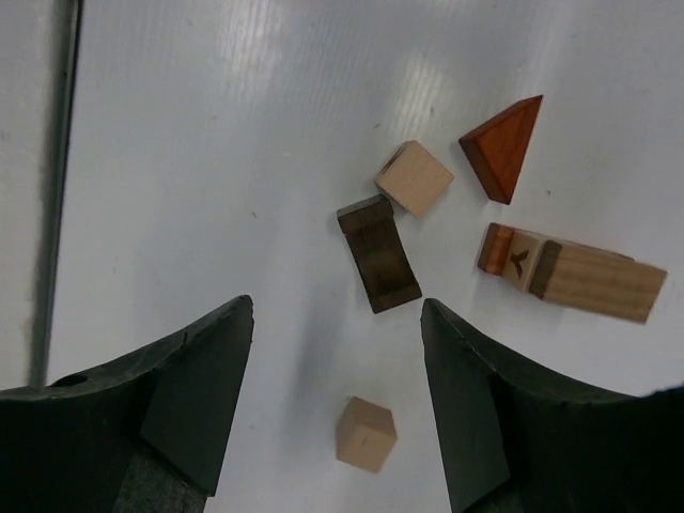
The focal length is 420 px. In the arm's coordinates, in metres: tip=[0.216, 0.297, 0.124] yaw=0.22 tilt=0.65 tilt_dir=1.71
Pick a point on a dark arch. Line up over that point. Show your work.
Dark arch: pixel (379, 257)
Going straight down, the gripper lands at: (333, 244)
Error right in the image ≈ 0.027 m
Error up in the image ≈ -0.005 m
Image right, in the arm's axes = (cos(yaw), sin(yaw)) = (cos(0.22), sin(0.22)) = (0.976, 0.218)
Image up, in the arm's axes = (-sin(yaw), cos(yaw)) = (-0.218, 0.976)
Move = error right * image right + error up * image up = 0.027 * (0.976, 0.218) + (-0.005) * (-0.218, 0.976) = (0.027, 0.001) m
Goal = tip + move = (0.216, 0.297) + (0.027, 0.001) = (0.243, 0.298) m
Length of the move = sqrt(0.027^2 + 0.001^2) = 0.027 m
Lined up before moving (within 0.02 m)? 0.027 >= 0.02, so no
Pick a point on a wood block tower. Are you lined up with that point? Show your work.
Wood block tower: pixel (583, 281)
Going straight down, the gripper lands at: (333, 244)
Error right in the image ≈ 0.123 m
Error up in the image ≈ -0.008 m
Image right, in the arm's axes = (cos(yaw), sin(yaw)) = (cos(0.22), sin(0.22)) = (0.976, 0.218)
Image up, in the arm's axes = (-sin(yaw), cos(yaw)) = (-0.218, 0.976)
Move = error right * image right + error up * image up = 0.123 * (0.976, 0.218) + (-0.008) * (-0.218, 0.976) = (0.122, 0.019) m
Goal = tip + move = (0.216, 0.297) + (0.122, 0.019) = (0.338, 0.316) m
Length of the move = sqrt(0.122^2 + 0.019^2) = 0.123 m
Lined up (within 0.02 m)? 0.123 >= 0.02, so no
